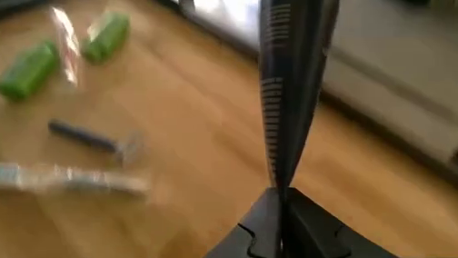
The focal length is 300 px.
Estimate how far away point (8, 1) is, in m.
0.475
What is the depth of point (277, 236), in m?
0.069
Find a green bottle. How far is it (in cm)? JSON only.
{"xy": [21, 79], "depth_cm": 36.1}
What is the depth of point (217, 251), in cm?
6.2
